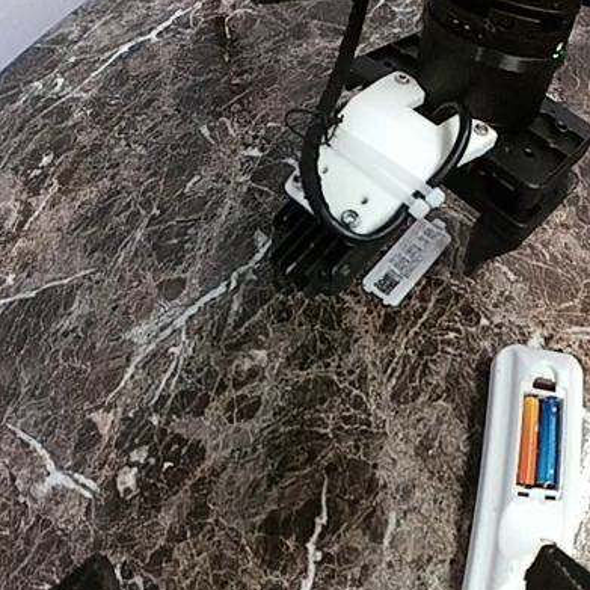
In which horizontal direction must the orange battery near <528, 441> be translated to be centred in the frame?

Left

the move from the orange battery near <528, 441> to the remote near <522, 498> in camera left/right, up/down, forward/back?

Left by 0.3 inches, down by 0.9 inches and back by 0.6 inches

